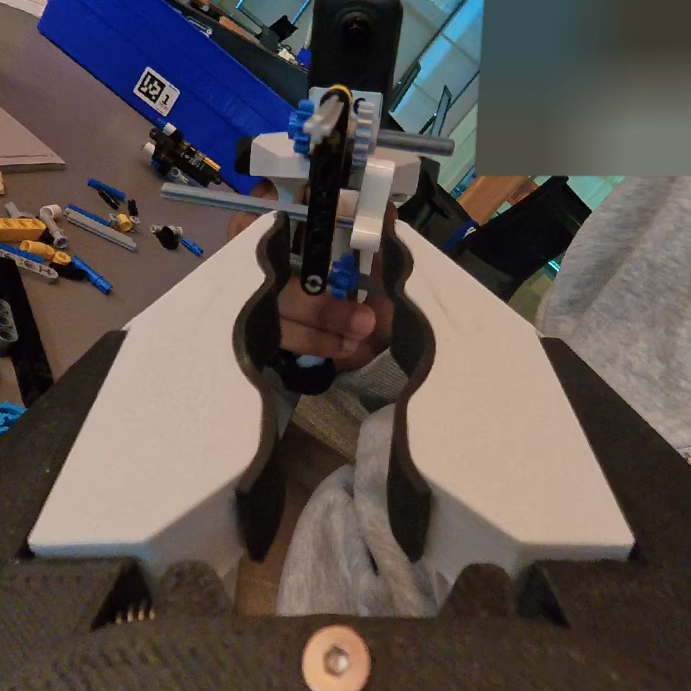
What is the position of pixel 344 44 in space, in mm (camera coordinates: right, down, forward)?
(-1, -155, 273)

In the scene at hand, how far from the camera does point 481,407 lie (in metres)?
0.08

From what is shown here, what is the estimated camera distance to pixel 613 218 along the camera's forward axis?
297 millimetres

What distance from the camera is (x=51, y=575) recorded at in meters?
0.06

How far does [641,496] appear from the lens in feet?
0.24

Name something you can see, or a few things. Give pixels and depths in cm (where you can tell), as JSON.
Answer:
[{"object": "small lego assembly", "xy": [331, 185], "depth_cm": 14.4}, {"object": "thin grey axles", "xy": [408, 143], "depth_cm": 14.6}, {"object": "blue gears", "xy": [302, 120]}]

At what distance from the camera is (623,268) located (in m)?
0.27

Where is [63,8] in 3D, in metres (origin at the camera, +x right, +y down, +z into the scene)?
(-0.274, -0.329, 0.511)

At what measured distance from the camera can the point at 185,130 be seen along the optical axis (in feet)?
1.79

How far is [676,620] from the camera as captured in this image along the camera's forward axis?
0.201ft

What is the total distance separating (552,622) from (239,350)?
0.181ft

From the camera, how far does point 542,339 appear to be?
0.09 metres

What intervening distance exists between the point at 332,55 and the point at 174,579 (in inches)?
10.87

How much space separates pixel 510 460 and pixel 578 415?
1.4cm
